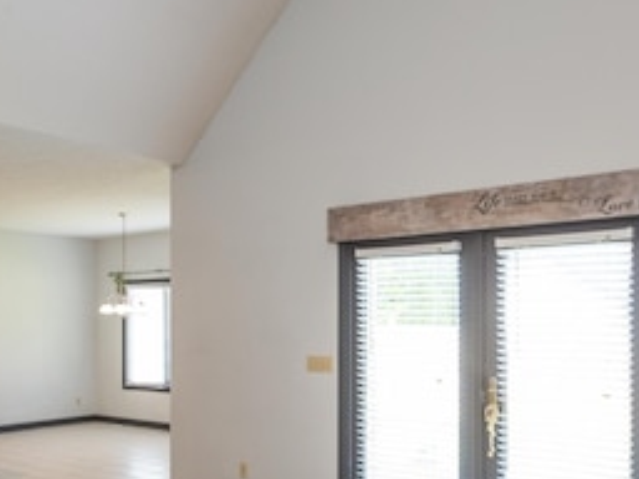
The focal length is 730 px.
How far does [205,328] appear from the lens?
5.78 meters

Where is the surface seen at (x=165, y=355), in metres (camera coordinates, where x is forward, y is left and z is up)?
(9.94, 2.16, -1.62)

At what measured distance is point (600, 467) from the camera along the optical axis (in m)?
4.29

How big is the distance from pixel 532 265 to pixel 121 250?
7.11m

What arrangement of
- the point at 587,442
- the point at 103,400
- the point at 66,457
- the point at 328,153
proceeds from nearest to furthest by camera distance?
the point at 587,442 → the point at 328,153 → the point at 66,457 → the point at 103,400

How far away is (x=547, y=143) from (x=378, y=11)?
58.2 inches

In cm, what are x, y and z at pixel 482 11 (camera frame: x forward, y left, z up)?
(483, -92, 135)

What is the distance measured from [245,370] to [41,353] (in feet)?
17.5

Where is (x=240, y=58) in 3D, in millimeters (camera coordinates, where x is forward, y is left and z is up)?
(5631, 626, 1339)

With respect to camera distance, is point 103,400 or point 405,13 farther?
point 103,400

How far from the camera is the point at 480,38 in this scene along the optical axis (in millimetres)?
4822

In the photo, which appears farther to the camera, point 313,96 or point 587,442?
point 313,96

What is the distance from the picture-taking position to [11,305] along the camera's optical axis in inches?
366

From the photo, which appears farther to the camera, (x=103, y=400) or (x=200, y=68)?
(x=103, y=400)

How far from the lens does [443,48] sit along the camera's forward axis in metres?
4.94

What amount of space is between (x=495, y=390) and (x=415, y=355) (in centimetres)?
55

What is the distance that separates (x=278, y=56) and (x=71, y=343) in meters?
6.30

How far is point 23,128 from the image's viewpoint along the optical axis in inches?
182

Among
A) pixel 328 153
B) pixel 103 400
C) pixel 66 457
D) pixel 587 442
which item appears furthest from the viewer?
pixel 103 400

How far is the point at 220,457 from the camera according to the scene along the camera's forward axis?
18.4 ft

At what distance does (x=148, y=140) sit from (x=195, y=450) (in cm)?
249

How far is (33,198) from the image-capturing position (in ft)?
23.2

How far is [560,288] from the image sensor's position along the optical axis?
178 inches
